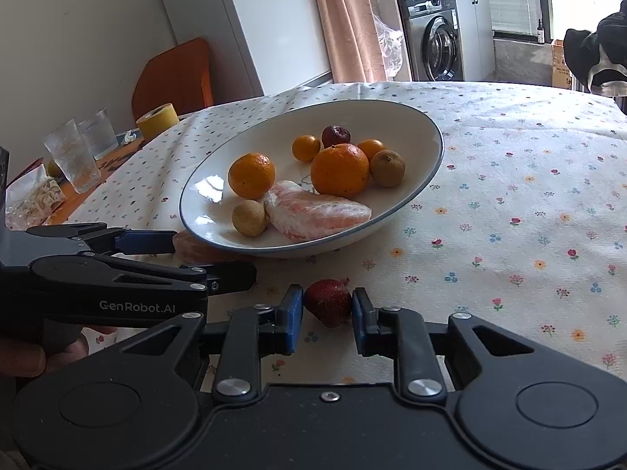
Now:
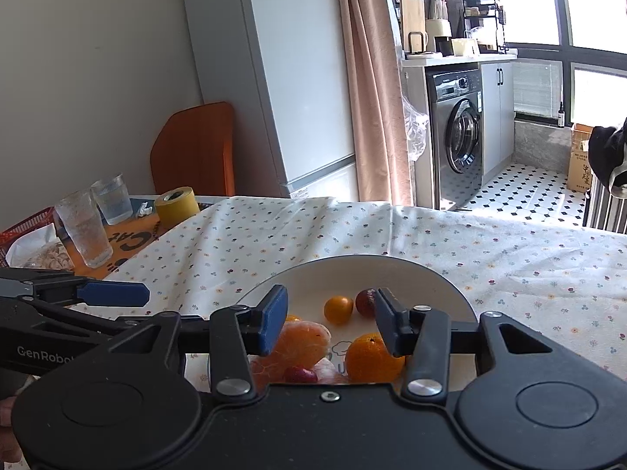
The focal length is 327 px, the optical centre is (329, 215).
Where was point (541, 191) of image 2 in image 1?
hidden
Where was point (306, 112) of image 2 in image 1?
[278, 34]
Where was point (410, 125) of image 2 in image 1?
[385, 42]
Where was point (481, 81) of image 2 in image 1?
[455, 0]
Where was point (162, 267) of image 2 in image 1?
[147, 167]
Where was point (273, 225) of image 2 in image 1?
[248, 115]
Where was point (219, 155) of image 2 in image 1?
[197, 86]
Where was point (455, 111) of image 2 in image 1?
[429, 28]
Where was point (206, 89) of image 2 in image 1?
[178, 30]
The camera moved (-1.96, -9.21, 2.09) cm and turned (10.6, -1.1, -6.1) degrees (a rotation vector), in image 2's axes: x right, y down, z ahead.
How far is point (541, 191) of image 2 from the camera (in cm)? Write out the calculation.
Same point in image 1: hidden, so can't triangulate
Depth by eye ~ 188.5 cm
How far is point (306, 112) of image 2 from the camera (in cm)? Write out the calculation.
Same point in image 1: (278, 34)
Lens distortion: too large to triangulate
Depth by eye ~ 104.3 cm
